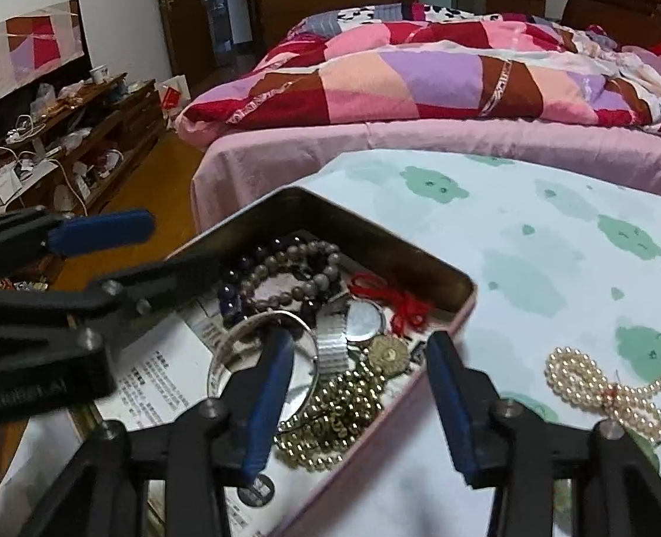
Input: the depth at the tin seen at (x=383, y=246)? No need to be exact.
Output: Approx. 216 mm
Input: Tell me the distance from the viewpoint to the surface at (x=577, y=269). No need to be exact.
Output: Approx. 223 mm
Input: By what amount is the surface at (x=271, y=92) deeper than the surface at (x=180, y=318)? No need to be exact.
Output: Approx. 568 mm
Input: Do you think the surface at (x=319, y=428) or the surface at (x=281, y=127) is closer to the camera?
Output: The surface at (x=319, y=428)
Input: How far back from the lens is the surface at (x=212, y=77)? No need to be exact.
Output: Approx. 3308 mm
